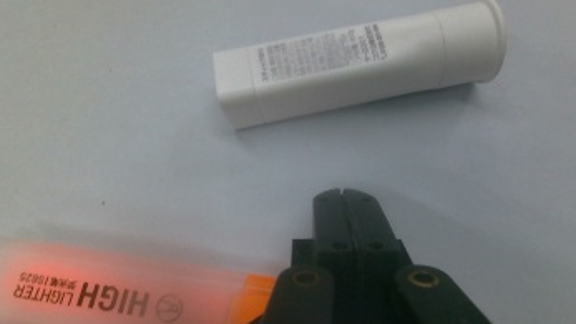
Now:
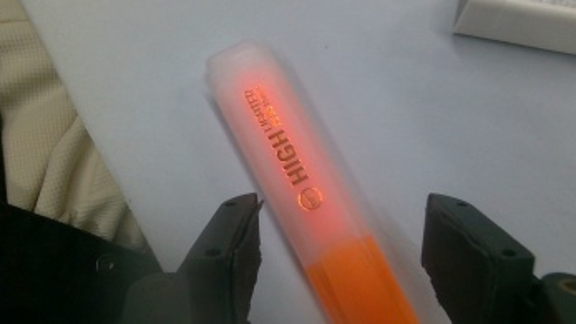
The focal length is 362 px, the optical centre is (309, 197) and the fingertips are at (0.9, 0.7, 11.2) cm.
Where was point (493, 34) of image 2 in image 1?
[271, 118]
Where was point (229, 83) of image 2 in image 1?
out of view
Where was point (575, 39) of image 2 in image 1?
[347, 93]
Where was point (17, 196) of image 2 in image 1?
out of view
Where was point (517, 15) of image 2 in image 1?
[277, 96]
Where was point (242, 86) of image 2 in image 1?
[7, 291]
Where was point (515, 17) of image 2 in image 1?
[277, 98]
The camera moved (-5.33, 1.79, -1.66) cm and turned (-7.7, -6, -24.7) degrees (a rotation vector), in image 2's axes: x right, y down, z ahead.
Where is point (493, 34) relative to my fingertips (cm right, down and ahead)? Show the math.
In image 1: (271, 118)
Lens distortion: small
Corrected for the turn = (271, 118) rotated by (7.7, 6, 24.7) degrees = (356, 66)
Parallax in x = 356 - 493 = -137 px
Pixels from centre = 356 - 309 = 47 px
Depth = (focal length * move right - pixels from centre * move ahead) / parallax = (362 * (-5.33) - 47 * (-1.66)) / (-137) = (-1929.46 - (-78.02)) / (-137) = -1851.44 / (-137) = 13.5 cm
Right of the camera = (x - centre x) * depth / focal length = (493 - 309) * 13.5 / 362 = 6.9 cm
Down from the camera = (y - centre y) * depth / focal length = (34 - 197) * 13.5 / 362 = -6.1 cm
From the fingertips = (right, down, depth) - fingertips = (6.9, -6.1, 13.5) - (0.9, 0.7, 11.2) = (6.0, -6.8, 2.3) cm
Between the fingers? no
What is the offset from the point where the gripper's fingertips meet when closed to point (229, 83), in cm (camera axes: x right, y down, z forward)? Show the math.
In image 1: out of view, so can't triangulate
Depth: about 12.7 cm
Right of the camera = (x - centre x) * depth / focal length = (229 - 309) * 12.7 / 362 = -2.8 cm
Down from the camera = (y - centre y) * depth / focal length = (83 - 197) * 12.7 / 362 = -4.0 cm
From the fingertips = (right, down, depth) - fingertips = (-2.8, -4.0, 12.7) - (0.9, 0.7, 11.2) = (-3.7, -4.7, 1.5) cm
Between the fingers? no
